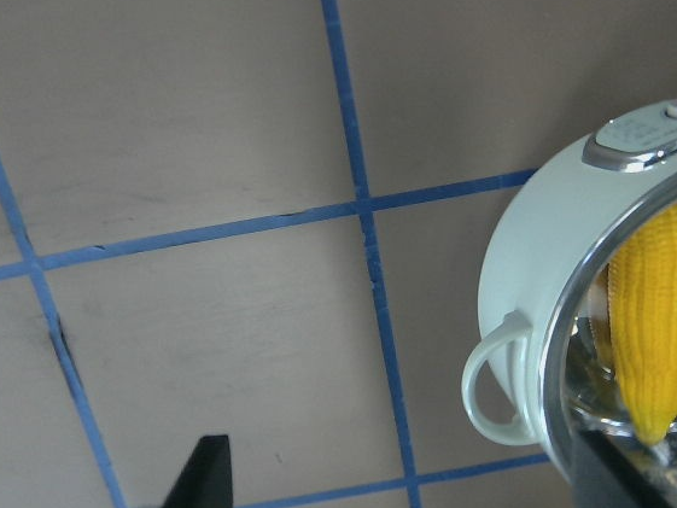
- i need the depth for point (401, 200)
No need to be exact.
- 393mm
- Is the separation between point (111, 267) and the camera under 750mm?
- yes
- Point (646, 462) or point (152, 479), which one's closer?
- point (646, 462)
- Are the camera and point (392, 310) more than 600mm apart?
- no
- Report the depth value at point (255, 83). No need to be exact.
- 369mm
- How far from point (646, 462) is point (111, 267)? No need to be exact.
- 386mm
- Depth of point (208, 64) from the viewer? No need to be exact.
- 365mm
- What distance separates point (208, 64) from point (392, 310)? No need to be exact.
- 216mm
